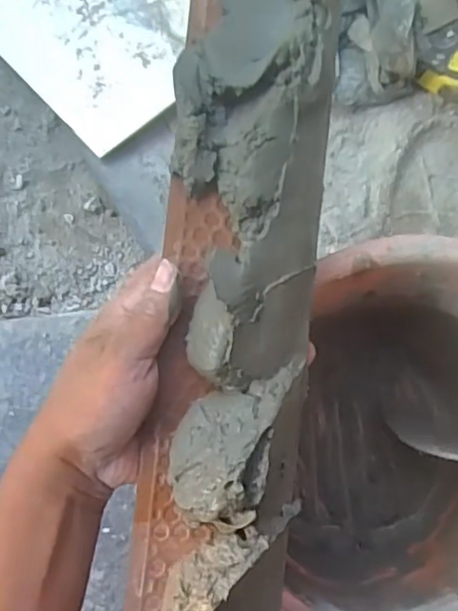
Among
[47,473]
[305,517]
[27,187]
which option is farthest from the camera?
[27,187]

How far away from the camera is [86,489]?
1.007 ft

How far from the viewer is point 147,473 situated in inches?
12.38

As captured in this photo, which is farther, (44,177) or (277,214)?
(44,177)

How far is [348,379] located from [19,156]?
0.403 metres

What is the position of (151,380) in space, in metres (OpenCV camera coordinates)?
(-0.038, 0.037, 0.298)

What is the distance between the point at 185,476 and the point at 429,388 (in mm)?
315

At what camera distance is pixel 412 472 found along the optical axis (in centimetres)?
53.6

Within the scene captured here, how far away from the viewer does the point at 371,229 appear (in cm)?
63.5

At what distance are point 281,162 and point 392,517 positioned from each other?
14.20 inches

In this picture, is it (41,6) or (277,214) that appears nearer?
(277,214)

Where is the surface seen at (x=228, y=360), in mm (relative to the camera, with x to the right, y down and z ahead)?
(0, 27, 297)

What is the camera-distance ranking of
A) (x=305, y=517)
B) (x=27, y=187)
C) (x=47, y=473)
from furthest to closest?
(x=27, y=187)
(x=305, y=517)
(x=47, y=473)

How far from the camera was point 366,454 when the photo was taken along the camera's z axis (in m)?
0.539

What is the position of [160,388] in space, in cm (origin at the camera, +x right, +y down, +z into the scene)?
(-3.6, 4.4, 31.7)

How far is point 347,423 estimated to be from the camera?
541 mm

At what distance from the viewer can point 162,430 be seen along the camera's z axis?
317 mm

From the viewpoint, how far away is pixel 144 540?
313 millimetres

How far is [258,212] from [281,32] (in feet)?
0.324

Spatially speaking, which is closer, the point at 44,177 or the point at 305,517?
the point at 305,517

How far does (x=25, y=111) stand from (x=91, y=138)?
10.0 centimetres

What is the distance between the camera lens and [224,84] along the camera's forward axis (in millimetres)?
310

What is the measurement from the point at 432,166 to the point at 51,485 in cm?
54.2
